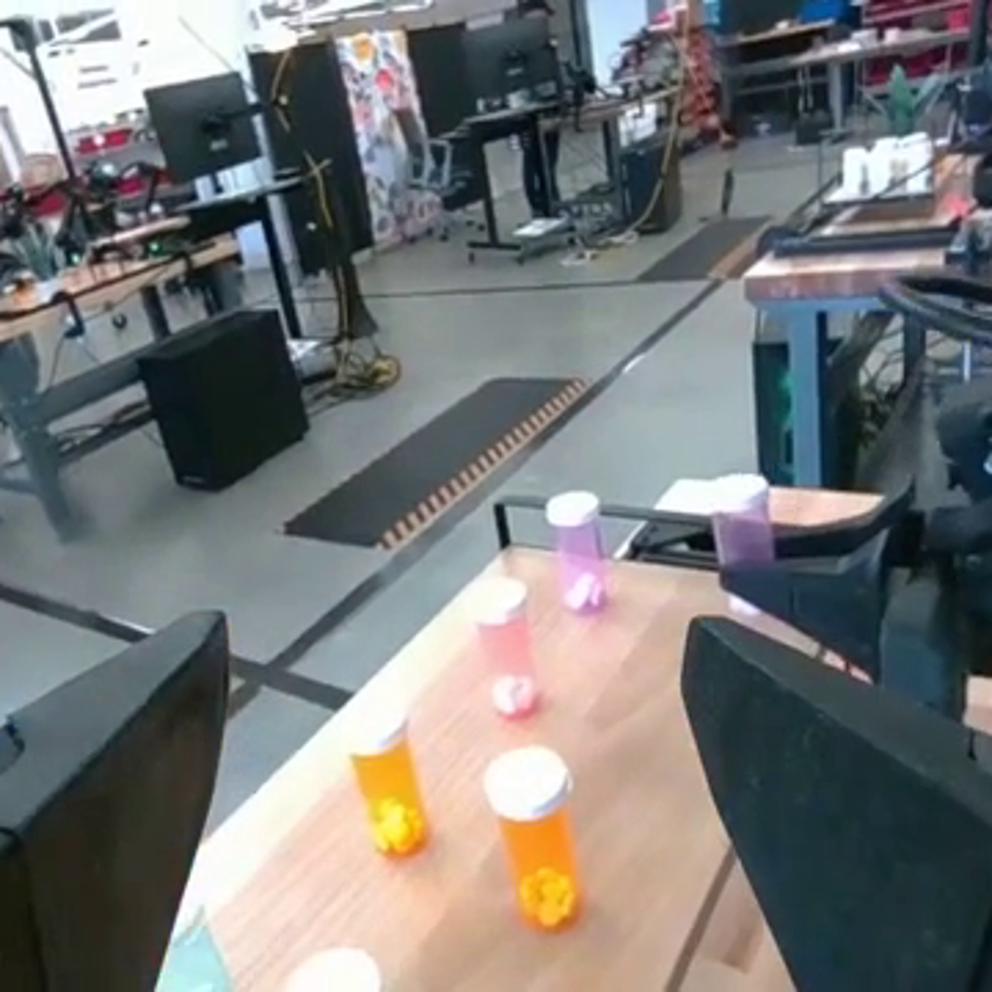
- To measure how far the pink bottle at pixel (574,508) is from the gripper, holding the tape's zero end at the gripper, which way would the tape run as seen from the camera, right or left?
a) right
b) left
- a) right
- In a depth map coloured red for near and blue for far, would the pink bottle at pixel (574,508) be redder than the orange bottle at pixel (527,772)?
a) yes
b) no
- b) no
